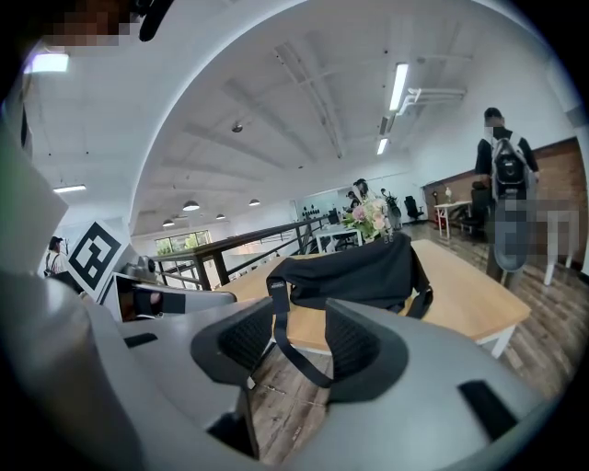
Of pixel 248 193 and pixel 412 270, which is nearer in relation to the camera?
pixel 412 270

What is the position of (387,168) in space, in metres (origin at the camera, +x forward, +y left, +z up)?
(4.524, -3.563, 2.443)

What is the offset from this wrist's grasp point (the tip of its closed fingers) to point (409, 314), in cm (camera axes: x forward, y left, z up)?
(13.9, -27.6, -14.3)

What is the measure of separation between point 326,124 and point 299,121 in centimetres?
70.8

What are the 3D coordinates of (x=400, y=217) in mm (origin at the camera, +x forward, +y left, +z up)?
(4426, -3900, 530)

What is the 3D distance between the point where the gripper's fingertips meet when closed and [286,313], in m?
0.34

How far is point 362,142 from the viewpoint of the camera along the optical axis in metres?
4.27

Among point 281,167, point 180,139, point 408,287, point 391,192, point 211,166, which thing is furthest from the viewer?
point 281,167

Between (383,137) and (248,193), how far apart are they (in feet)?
18.34

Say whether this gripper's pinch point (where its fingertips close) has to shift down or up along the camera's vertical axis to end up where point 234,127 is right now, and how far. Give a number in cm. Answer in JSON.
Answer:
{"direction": "up", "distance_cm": 187.4}

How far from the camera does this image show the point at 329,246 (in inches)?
139.97

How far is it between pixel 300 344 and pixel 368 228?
50.1cm

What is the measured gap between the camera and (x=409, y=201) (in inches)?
167.46

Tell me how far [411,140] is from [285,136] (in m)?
4.19

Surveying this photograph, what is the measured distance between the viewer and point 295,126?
324.3cm

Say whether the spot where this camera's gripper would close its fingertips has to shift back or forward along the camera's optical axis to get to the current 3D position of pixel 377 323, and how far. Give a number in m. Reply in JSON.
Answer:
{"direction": "back", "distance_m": 0.050}

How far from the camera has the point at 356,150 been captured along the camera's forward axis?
4929 millimetres

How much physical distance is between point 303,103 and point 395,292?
363.9 centimetres

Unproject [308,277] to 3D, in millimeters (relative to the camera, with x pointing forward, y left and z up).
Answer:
(419, -40, -142)

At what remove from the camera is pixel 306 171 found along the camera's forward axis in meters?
5.79

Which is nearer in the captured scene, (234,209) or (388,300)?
(388,300)

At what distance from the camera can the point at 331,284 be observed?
403 mm

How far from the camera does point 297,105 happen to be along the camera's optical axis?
2.43 m

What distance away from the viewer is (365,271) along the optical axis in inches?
13.97

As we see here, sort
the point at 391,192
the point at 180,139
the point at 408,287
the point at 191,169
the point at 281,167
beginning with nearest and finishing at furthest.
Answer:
1. the point at 408,287
2. the point at 180,139
3. the point at 191,169
4. the point at 391,192
5. the point at 281,167

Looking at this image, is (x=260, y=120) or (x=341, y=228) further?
(x=260, y=120)

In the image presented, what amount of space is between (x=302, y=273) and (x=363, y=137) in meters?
5.41
